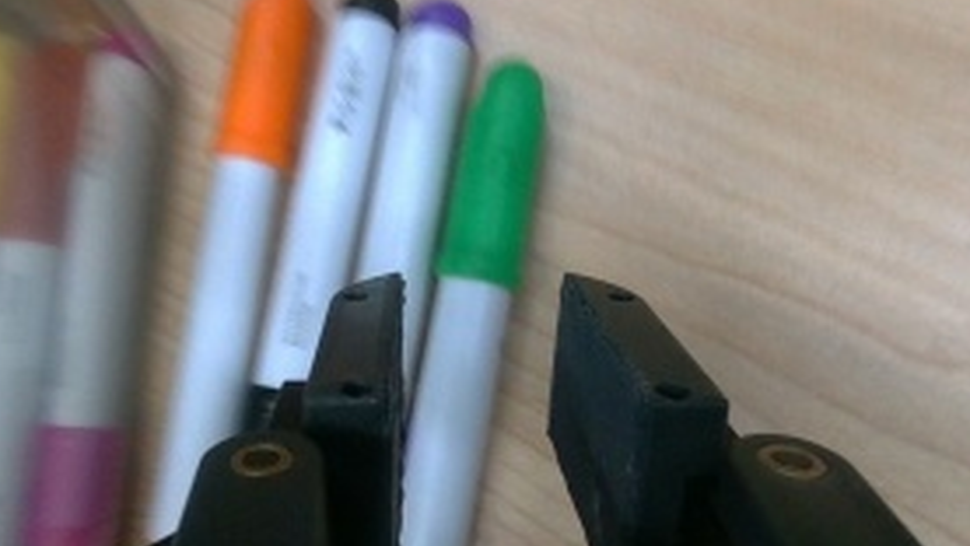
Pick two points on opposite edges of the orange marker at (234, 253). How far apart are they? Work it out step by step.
True size ≈ 1.4 cm
Edge pixels: (201, 247), (263, 258)
Apparent size = √((263 − 201)² + (258 − 247)²) = 63 px
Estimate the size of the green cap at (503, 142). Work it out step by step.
True size ≈ 4.5 cm
Edge pixels: (476, 278), (520, 62)
Apparent size = √((520 − 476)² + (278 − 62)²) = 220 px
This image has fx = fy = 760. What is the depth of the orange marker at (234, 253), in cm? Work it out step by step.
Depth = focal length × true size / apparent size = 760 × 1.4 / 63 = 16.9 cm
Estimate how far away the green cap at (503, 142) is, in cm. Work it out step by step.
Depth = focal length × true size / apparent size = 760 × 4.5 / 220 = 15.5 cm
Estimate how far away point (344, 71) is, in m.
0.161
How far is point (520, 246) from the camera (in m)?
0.152
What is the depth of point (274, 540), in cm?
6.1
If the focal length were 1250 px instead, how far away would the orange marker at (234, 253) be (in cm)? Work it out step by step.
Depth = focal length × true size / apparent size = 1250 × 1.4 / 63 = 27.8 cm
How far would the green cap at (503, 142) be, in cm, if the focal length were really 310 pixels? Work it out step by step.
Depth = focal length × true size / apparent size = 310 × 4.5 / 220 = 6.3 cm
